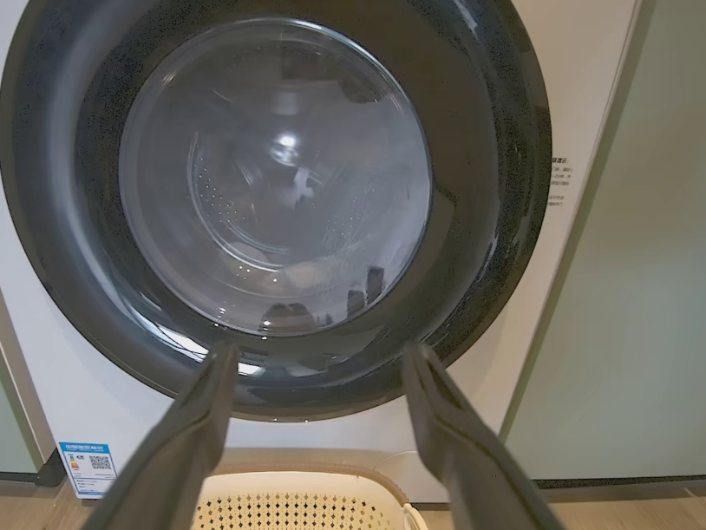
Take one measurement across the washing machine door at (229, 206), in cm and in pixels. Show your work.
True span ≈ 46.8 cm
Edges: (9, 206), (543, 206)
Span in pixels = 543 − 9 = 534 px
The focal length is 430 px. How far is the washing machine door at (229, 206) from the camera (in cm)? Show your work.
Depth = focal length × true span ÷ span in pixels = 430 × 46.8 ÷ 534 = 37.7 cm
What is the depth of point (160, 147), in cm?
39.5
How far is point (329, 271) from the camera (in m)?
0.445
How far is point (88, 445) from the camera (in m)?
0.564
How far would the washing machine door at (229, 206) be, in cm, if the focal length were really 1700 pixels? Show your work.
Depth = focal length × true span ÷ span in pixels = 1700 × 46.8 ÷ 534 = 149.0 cm
